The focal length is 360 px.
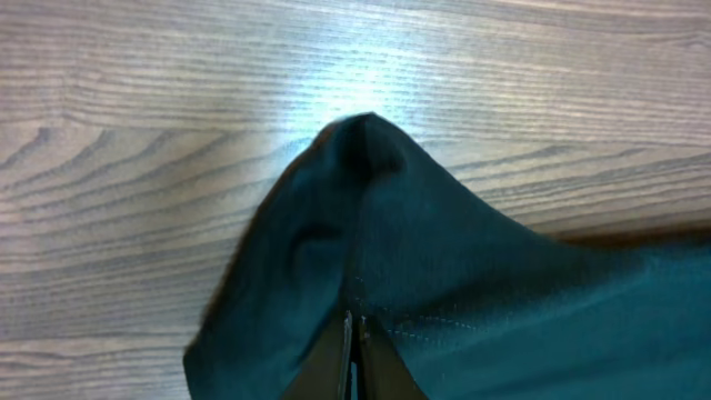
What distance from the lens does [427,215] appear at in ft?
0.799

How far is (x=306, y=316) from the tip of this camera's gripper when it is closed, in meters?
0.146

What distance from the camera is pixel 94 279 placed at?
0.688ft

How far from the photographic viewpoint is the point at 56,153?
0.645 feet

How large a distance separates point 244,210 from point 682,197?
35.2 cm

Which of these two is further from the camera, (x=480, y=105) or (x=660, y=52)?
(x=660, y=52)

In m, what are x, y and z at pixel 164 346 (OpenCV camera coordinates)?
(-0.121, 0.091, 0.224)

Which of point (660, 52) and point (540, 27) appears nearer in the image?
point (540, 27)

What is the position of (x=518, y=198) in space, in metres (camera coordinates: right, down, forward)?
(0.118, -0.002, 0.264)

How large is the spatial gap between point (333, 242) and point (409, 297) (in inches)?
2.57

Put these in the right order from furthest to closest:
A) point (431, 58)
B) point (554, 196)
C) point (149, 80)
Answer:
point (554, 196) → point (431, 58) → point (149, 80)

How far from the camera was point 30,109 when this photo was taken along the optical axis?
19.1 cm

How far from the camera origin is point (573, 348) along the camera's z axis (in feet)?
0.963

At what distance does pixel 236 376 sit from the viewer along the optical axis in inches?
8.93

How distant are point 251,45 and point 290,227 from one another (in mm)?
111

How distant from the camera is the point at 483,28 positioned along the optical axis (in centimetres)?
24.0

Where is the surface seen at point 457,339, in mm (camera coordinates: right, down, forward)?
(70, 98, 255)

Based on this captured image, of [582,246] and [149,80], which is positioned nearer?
[149,80]

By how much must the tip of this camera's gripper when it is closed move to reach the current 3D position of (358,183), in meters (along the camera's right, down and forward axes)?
(0.001, -0.045, 0.137)

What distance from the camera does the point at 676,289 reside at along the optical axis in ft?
0.989

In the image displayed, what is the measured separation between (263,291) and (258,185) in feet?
0.220

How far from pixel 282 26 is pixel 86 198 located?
0.150 m

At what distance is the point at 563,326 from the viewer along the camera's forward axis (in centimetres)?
28.5

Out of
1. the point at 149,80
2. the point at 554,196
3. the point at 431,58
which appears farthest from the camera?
the point at 554,196

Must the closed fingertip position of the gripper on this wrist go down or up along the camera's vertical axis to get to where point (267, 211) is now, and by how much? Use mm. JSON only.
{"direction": "up", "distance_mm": 27}

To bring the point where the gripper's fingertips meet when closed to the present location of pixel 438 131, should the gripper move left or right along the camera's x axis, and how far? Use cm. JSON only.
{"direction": "right", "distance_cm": 5.5}

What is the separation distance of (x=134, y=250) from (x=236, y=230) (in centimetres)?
5.9
